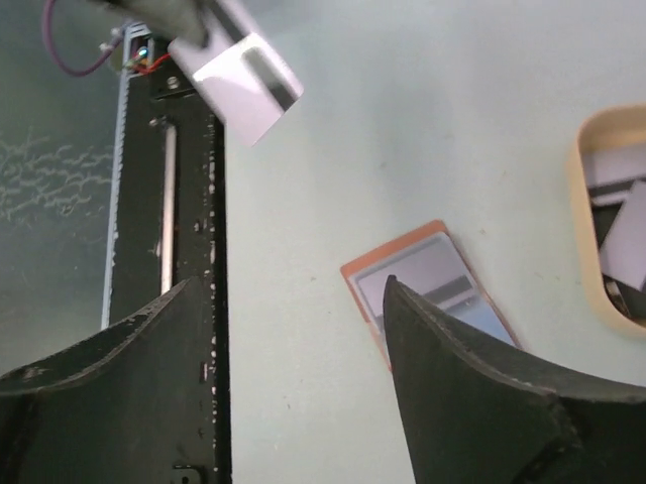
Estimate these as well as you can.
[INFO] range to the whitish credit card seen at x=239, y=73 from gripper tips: 0.167 m
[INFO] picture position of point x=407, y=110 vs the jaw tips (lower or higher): Higher
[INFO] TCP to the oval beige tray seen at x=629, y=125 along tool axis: 0.228 m
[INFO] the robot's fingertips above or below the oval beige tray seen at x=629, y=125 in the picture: Below
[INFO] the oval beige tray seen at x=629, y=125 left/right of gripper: Right
